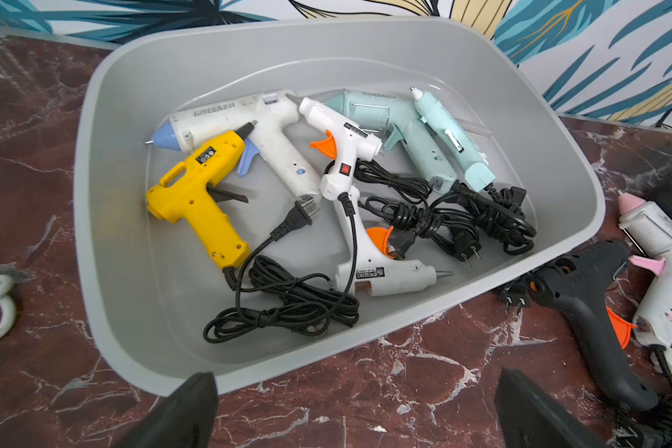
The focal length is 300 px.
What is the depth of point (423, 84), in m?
0.45
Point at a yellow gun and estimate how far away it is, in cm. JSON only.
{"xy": [178, 200], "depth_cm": 28.2}
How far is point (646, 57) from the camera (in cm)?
45.9
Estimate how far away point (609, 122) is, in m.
0.55
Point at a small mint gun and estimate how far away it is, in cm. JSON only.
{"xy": [378, 112], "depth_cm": 36.9}
